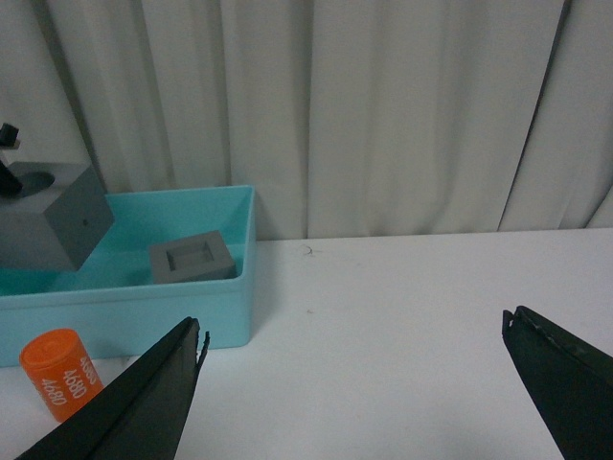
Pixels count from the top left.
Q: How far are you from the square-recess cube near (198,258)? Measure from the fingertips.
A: 0.388 m
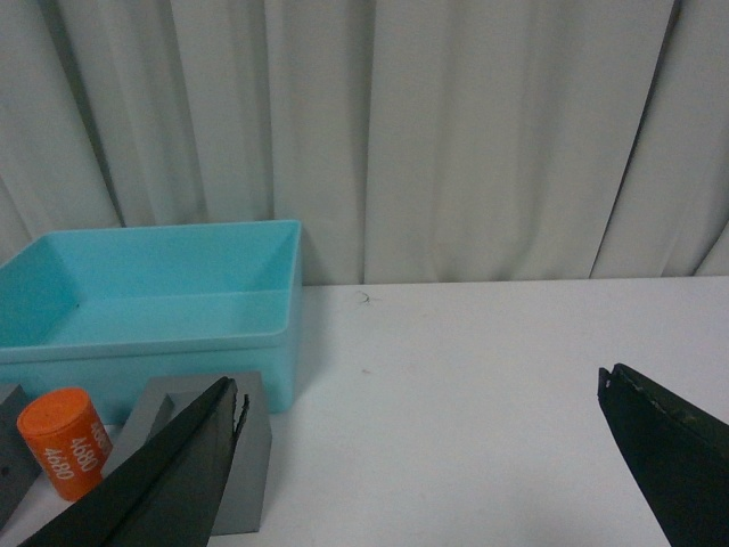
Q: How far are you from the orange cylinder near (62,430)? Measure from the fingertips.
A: 0.326 m
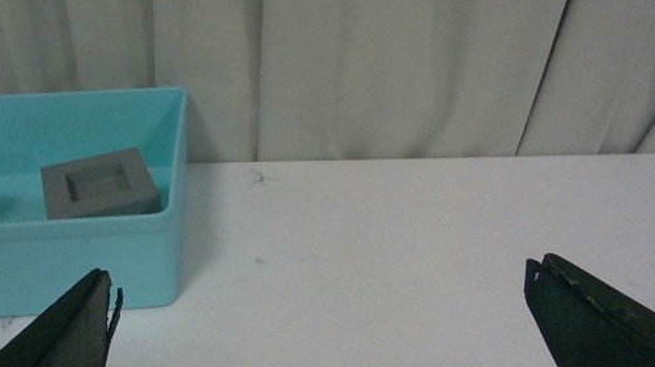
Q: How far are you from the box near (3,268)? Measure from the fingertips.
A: 0.363 m
